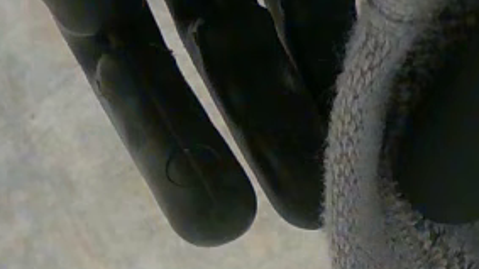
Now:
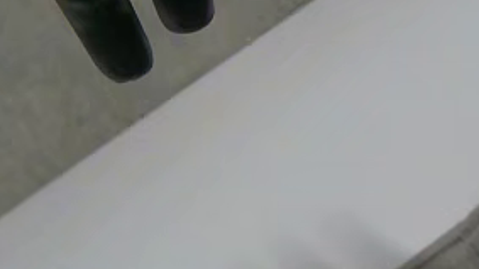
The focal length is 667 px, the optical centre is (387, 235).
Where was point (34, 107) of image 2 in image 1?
out of view
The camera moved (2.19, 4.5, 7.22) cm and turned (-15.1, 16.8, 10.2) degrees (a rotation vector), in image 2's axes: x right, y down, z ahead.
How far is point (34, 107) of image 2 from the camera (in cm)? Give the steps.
In image 1: out of view, so can't triangulate
Depth by eye ≈ 57.1 cm
